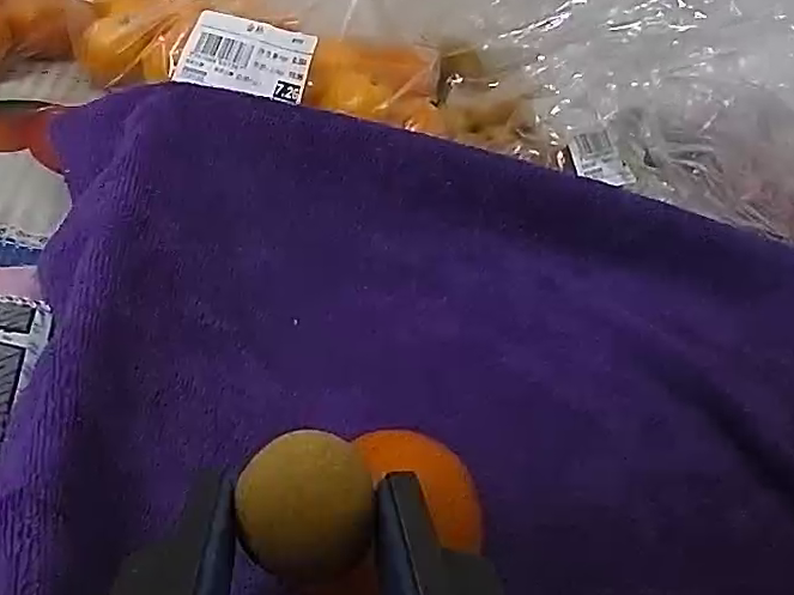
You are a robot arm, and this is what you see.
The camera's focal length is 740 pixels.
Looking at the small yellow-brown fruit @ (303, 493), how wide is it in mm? 21 mm
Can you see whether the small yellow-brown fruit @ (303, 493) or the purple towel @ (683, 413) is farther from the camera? the purple towel
